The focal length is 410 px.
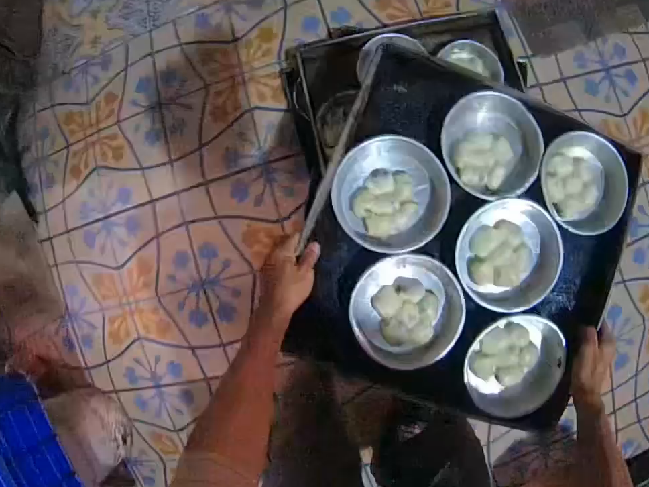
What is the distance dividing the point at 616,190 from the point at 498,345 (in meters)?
0.294

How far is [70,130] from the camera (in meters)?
1.031

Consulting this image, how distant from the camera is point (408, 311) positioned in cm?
57.1

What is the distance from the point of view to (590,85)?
2.947 feet

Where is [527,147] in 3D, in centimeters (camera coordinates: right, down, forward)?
(30.3, -13.8, 54.9)

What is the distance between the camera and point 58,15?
40.11 inches

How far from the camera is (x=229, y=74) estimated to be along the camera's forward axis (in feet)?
3.241

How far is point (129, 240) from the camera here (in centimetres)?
103.3

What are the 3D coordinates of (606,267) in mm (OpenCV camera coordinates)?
(423, 50, 519)

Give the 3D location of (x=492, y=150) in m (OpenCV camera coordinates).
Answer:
(0.247, -0.133, 0.559)

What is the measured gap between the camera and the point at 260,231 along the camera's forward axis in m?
1.010

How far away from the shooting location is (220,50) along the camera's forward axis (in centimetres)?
99.0

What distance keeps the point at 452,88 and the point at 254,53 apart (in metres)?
0.593

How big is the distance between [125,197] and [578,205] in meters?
1.056

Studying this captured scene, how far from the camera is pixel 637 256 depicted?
907 mm

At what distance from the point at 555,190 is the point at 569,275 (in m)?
0.135

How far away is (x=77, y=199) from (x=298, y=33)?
2.567ft
